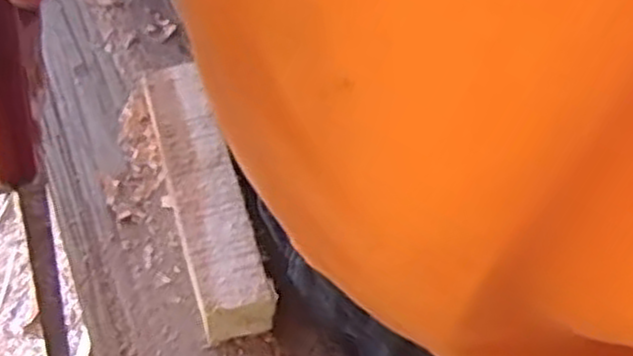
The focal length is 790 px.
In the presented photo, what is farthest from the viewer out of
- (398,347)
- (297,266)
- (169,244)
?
(169,244)

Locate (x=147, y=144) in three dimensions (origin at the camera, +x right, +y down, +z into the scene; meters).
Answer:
(-0.141, -0.028, 0.647)

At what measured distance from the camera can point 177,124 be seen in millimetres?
613

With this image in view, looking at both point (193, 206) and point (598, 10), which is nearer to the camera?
point (598, 10)

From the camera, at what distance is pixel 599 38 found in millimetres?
162

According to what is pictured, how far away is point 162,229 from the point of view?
1.961ft

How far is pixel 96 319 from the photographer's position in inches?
21.62

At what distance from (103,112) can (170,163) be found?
0.13 meters

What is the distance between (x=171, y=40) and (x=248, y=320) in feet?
1.01

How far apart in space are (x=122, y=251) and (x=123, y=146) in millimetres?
103

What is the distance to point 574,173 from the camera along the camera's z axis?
20.0 cm

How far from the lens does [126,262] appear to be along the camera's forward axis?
580 mm

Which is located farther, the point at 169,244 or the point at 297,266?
the point at 169,244

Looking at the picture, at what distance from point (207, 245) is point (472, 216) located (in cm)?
32.4

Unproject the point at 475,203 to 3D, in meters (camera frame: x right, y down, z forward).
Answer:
(0.046, 0.008, 0.239)

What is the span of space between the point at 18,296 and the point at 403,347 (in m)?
1.20

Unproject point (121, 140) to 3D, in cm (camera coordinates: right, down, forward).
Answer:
(-16.4, -3.2, 65.0)

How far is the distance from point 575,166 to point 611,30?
0.151ft

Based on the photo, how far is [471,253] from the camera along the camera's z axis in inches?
10.44

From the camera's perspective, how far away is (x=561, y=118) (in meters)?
0.19

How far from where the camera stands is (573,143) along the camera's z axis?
0.624ft

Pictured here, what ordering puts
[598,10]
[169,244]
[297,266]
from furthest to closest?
[169,244] → [297,266] → [598,10]
